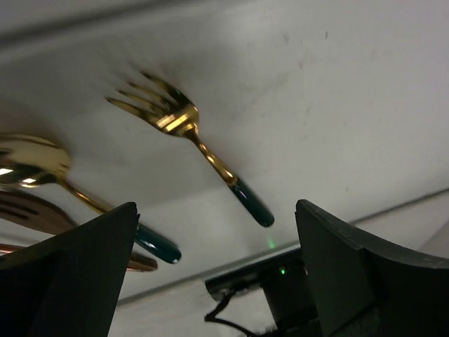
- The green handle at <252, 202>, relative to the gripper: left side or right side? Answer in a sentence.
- From the hand's current position, the green handle at <252, 202> is to the right.
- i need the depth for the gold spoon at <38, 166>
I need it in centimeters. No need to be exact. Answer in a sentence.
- The distance from the camera to the gold spoon at <38, 166> is 14 cm.
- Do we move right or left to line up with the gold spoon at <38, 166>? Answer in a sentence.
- The side of the gripper that the gold spoon at <38, 166> is on is the left.
